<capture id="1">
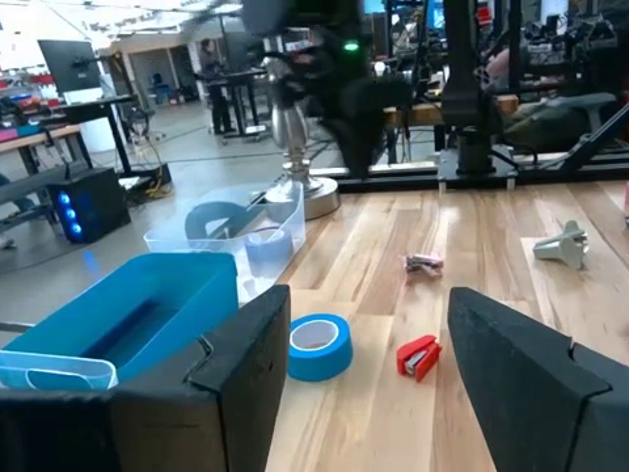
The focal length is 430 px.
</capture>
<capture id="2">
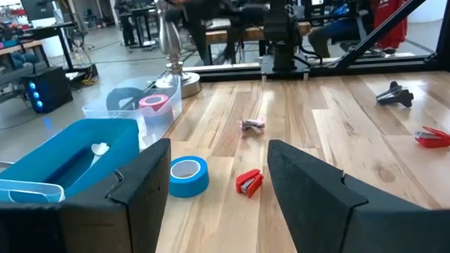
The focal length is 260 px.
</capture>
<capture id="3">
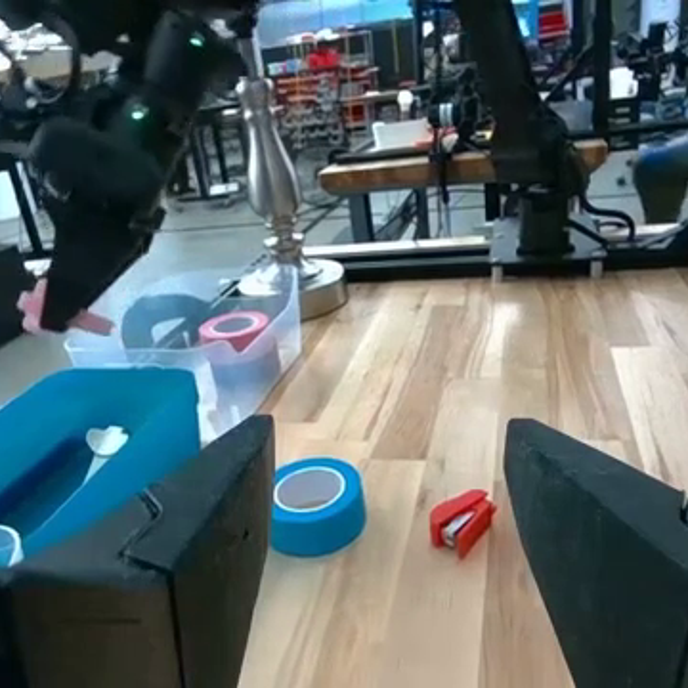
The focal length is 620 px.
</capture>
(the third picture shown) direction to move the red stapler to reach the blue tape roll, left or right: left
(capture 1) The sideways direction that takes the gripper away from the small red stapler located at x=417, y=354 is left.
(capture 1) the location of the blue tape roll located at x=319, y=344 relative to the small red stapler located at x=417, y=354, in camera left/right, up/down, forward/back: 8.2 cm to the left, 0.3 cm up and 2.2 cm forward
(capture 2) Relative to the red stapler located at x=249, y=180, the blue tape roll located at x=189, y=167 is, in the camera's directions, 8.2 cm to the left, 1.1 cm up and 3.0 cm forward.
